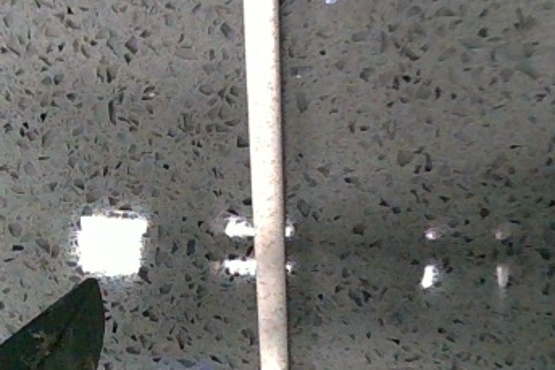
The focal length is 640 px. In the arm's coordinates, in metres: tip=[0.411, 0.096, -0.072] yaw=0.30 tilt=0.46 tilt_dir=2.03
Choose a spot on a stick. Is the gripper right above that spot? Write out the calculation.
Stick: pixel (263, 146)
Where the gripper would land: (353, 259)
Gap right in the picture ≈ -0.017 m
Gap up in the picture ≈ 0.022 m
Picture right, in the arm's axes = (cos(yaw), sin(yaw)) = (cos(0.30), sin(0.30)) = (0.955, 0.296)
Picture up, in the arm's axes = (-sin(yaw), cos(yaw)) = (-0.296, 0.955)
Move = gap right * picture right + gap up * picture up = -0.017 * (0.955, 0.296) + 0.022 * (-0.296, 0.955) = (-0.023, 0.016) m
Target = tip + move = (0.411, 0.096) + (-0.023, 0.016) = (0.388, 0.112) m
Distance to move = sqrt((-0.023)^2 + 0.016^2) = 0.028 m
Lined up (within 0.02 m)? 0.028 >= 0.02, so no
